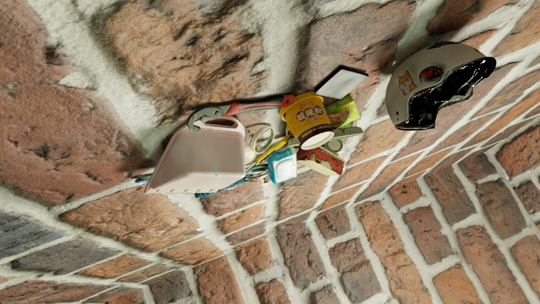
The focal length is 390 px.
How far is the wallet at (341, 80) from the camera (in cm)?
97.6
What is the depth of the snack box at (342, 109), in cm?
115.2
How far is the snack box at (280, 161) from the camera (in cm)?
137.6
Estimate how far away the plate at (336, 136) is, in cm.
114.1
